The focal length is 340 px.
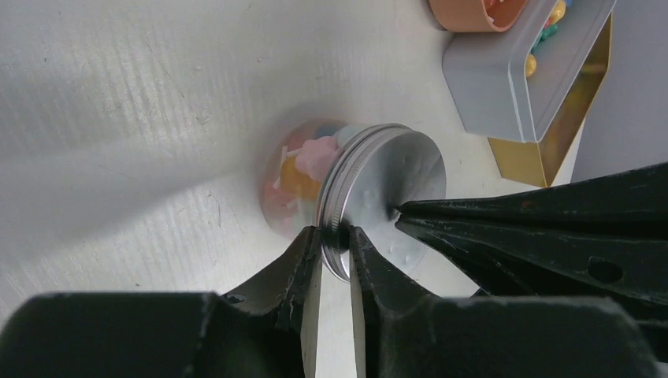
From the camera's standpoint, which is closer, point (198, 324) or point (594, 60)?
point (198, 324)

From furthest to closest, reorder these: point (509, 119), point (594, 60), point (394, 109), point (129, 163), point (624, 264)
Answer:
point (594, 60)
point (509, 119)
point (394, 109)
point (129, 163)
point (624, 264)

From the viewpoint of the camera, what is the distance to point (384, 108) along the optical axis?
239 millimetres

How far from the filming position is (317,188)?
6.03 inches

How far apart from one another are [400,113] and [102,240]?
0.198m

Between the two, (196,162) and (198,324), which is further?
(196,162)

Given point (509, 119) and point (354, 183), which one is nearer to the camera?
point (354, 183)

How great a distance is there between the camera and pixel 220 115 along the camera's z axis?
6.40 inches

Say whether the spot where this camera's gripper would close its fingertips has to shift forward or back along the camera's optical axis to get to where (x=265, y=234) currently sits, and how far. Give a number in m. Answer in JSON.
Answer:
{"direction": "forward", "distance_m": 0.048}

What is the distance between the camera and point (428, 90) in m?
0.269

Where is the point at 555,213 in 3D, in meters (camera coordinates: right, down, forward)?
(0.082, 0.008, 0.128)

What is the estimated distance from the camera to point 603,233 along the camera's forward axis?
121 millimetres

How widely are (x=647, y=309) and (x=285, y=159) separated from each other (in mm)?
155

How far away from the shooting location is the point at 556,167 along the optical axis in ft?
1.308

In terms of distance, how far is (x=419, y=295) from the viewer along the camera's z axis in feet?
0.252

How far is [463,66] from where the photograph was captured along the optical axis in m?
0.261

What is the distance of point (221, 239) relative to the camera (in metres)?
0.180

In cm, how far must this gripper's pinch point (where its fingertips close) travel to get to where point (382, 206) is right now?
2.6

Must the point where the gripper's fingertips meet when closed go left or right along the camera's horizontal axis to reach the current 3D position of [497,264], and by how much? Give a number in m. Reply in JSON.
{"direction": "right", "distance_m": 0.075}

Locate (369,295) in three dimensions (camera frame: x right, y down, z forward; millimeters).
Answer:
(7, 22, 75)

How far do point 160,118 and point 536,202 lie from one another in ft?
0.521

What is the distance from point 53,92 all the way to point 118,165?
0.033 metres

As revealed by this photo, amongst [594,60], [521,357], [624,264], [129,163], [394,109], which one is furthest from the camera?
[594,60]

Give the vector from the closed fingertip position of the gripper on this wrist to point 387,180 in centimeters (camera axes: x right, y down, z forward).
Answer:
(2.4, -2.4, 0.7)

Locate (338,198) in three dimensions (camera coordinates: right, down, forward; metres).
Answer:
(0.000, 0.003, 0.144)

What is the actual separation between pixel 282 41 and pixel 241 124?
4.7 cm

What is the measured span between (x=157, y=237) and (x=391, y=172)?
4.39 inches
